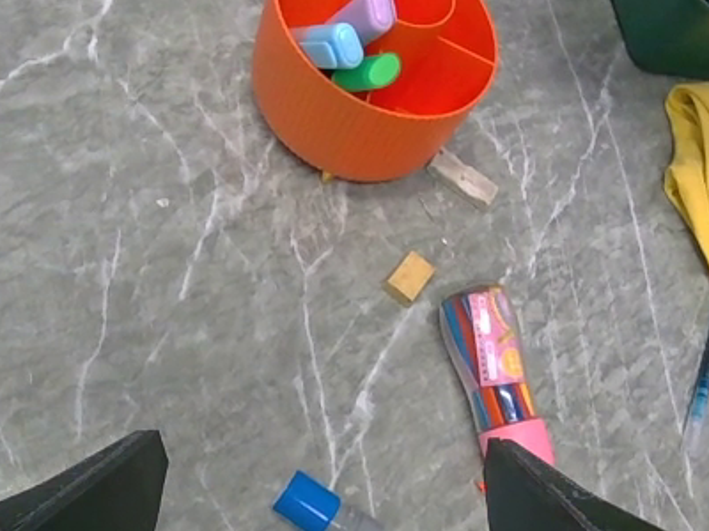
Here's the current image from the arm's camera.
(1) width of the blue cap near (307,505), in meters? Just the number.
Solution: 0.030
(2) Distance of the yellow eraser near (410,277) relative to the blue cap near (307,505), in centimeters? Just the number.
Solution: 17.4
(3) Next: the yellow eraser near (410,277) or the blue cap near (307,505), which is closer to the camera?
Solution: blue cap
